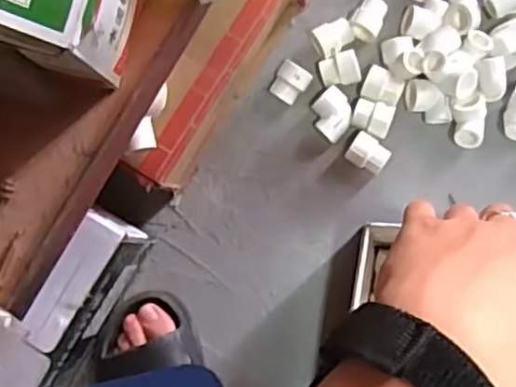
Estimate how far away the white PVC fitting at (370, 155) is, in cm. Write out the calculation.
Edge pixels: (351, 142), (386, 164)
Real size ≈ 4.3 cm
Apparent size = √((386 - 351)² + (164 - 142)²) = 41 px
Focal length ≈ 680 px
Depth = focal length × real size / apparent size = 680 × 4.3 / 41 = 71.3 cm
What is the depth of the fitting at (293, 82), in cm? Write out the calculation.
Edge pixels: (301, 66), (278, 99)
Real size ≈ 4.2 cm
Apparent size = √((301 - 278)² + (99 - 66)²) = 40 px
Depth = focal length × real size / apparent size = 680 × 4.2 / 40 = 71.4 cm
